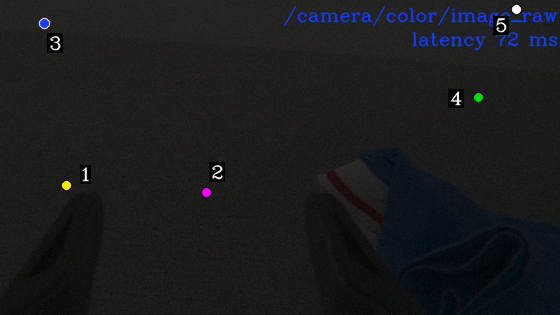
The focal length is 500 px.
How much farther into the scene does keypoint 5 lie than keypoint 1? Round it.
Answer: 0.37 metres
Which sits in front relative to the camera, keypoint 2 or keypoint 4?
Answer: keypoint 2
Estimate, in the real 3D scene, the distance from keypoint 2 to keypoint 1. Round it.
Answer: 0.08 metres
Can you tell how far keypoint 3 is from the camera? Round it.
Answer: 0.59 metres
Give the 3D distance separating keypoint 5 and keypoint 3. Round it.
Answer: 0.57 metres
